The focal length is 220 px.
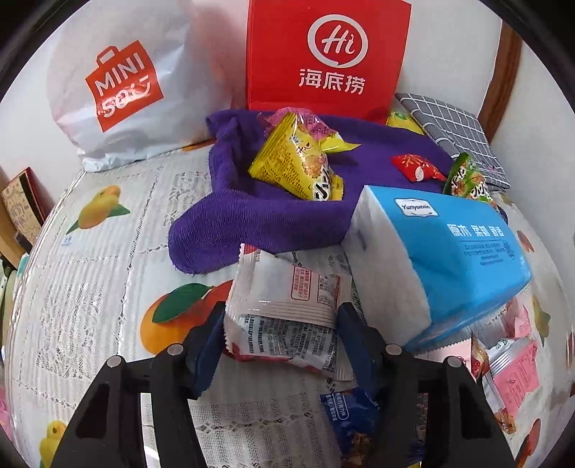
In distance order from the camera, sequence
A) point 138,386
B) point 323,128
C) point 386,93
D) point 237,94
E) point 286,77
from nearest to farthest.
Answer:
1. point 138,386
2. point 323,128
3. point 286,77
4. point 386,93
5. point 237,94

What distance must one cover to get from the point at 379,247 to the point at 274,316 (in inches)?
2.52

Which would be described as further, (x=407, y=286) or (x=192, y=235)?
(x=192, y=235)

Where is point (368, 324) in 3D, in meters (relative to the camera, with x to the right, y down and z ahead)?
(0.051, 0.045, 0.122)

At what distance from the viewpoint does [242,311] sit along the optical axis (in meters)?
0.10

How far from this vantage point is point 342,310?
104mm

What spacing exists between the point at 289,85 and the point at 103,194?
0.27m

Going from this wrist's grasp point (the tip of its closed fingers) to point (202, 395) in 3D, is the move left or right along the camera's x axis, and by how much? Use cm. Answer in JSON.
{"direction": "left", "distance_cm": 4.1}

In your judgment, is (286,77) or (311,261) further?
(286,77)

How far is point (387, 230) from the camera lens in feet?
0.33

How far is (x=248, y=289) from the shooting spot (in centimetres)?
10.1

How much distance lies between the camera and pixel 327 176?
0.537 ft

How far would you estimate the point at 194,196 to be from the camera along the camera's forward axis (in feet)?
0.59

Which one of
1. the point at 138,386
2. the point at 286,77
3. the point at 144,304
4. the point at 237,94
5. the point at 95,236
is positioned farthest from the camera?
the point at 237,94

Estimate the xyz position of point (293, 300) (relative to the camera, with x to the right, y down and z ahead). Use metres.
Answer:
(0.005, 0.023, 0.102)

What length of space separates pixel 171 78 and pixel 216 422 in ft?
0.97

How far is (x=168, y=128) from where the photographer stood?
211 mm

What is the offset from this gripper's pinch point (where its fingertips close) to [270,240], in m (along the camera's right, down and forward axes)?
(-0.008, -0.041, 0.009)

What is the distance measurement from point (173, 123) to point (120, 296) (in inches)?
8.02

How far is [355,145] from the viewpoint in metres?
0.20

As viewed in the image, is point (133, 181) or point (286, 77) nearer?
point (133, 181)

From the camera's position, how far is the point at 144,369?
64 mm

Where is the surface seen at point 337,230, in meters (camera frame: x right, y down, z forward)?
(0.037, -0.013, 0.147)

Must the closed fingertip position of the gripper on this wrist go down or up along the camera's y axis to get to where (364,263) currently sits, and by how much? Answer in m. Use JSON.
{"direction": "up", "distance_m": 0.027}

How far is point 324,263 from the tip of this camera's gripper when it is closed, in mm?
43

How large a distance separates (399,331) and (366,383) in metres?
0.04

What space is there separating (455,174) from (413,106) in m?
0.22
